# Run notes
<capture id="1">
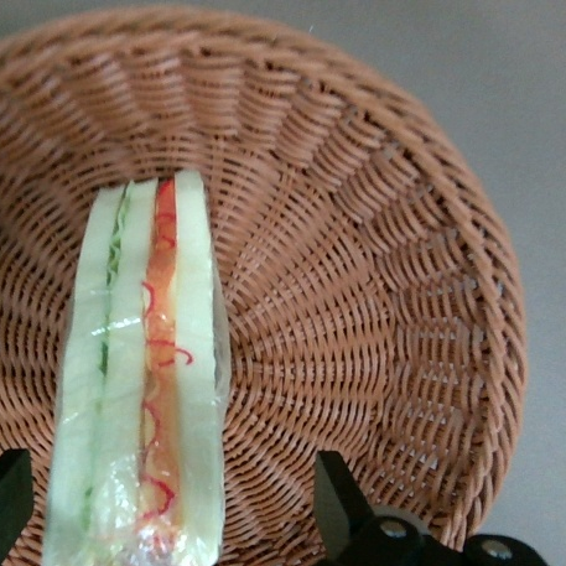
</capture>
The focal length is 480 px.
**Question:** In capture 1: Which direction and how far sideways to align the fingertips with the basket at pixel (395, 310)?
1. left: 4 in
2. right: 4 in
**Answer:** 2

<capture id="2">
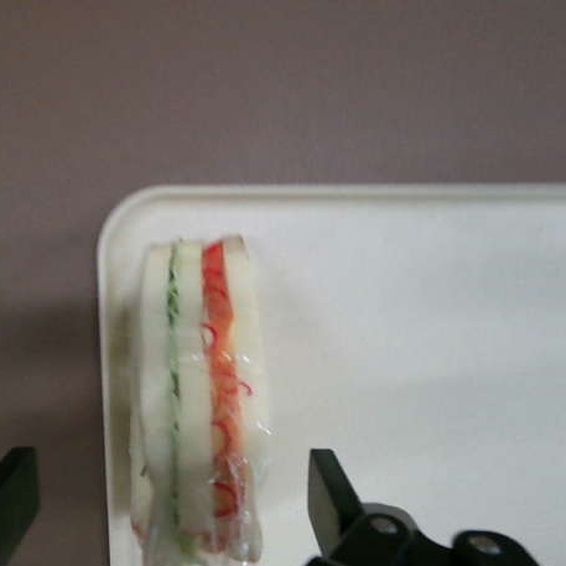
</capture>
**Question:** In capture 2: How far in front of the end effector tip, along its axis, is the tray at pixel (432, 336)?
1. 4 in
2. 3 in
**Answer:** 1

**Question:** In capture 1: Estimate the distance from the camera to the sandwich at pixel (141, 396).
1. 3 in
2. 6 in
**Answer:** 2

